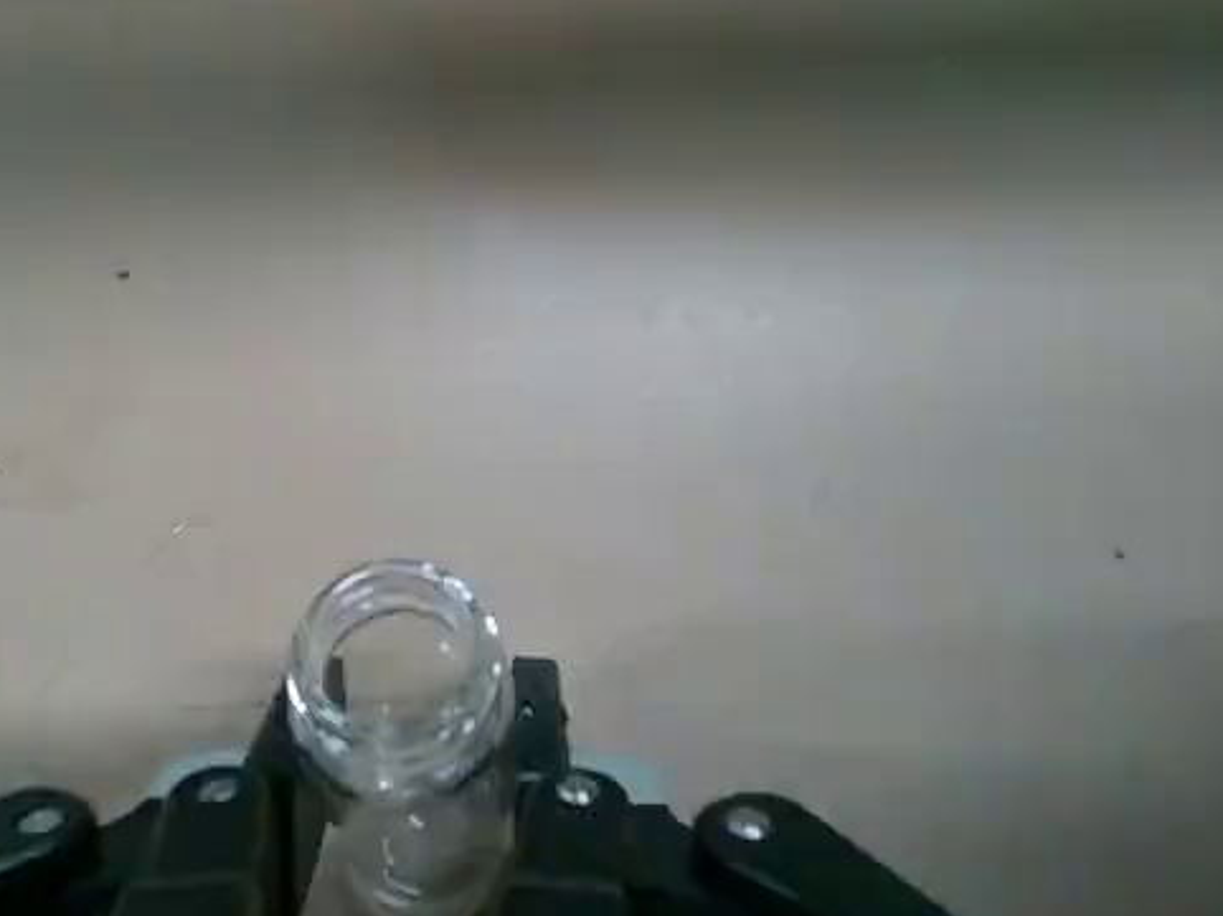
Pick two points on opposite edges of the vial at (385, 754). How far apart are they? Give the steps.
Actual size: about 2.5 cm
Edge pixels: (304, 757), (504, 752)
Size in pixels = sqrt((504 - 304)^2 + (757 - 752)^2) = 200 px
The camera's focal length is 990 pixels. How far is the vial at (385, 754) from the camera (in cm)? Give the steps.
Distance = focal length * actual size / size in pixels = 990 * 2.5 / 200 = 12.4 cm
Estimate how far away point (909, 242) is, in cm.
25.3
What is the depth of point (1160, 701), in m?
0.177
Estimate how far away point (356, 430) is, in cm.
21.5
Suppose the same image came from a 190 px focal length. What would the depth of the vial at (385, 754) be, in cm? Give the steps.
Distance = focal length * actual size / size in pixels = 190 * 2.5 / 200 = 2.4 cm
